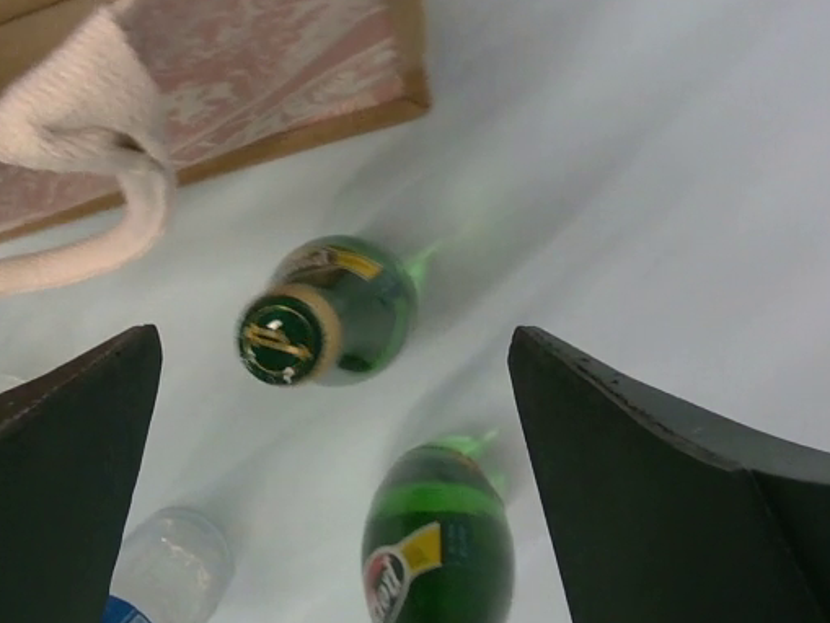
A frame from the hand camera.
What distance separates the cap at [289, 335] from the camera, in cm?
17.2 centimeters
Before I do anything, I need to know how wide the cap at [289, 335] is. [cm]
2.9 centimeters
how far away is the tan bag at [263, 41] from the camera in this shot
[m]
0.175 meters
